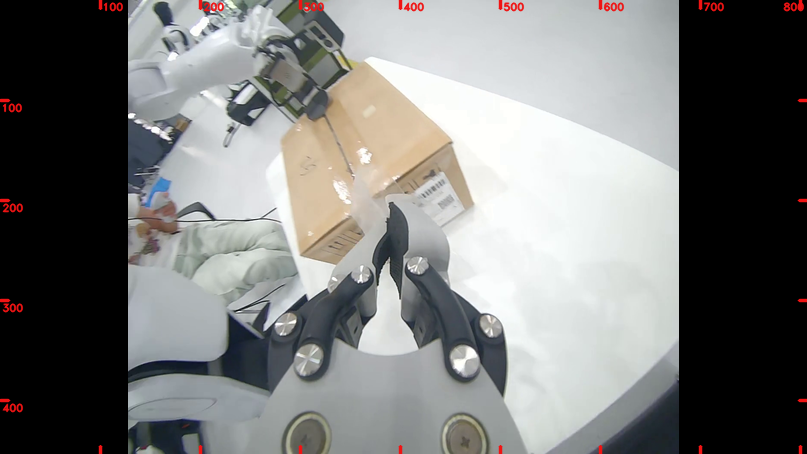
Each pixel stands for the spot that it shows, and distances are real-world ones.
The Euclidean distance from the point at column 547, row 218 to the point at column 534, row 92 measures 46in.
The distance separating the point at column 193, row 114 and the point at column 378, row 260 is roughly 229in.
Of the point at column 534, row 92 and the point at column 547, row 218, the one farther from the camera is the point at column 534, row 92.
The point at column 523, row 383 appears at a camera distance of 9in.
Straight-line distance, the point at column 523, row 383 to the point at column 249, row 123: 138in.
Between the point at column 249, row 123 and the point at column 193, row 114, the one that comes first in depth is the point at column 249, row 123.
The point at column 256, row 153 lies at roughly 92in from the camera.
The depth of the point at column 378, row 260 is 4in.
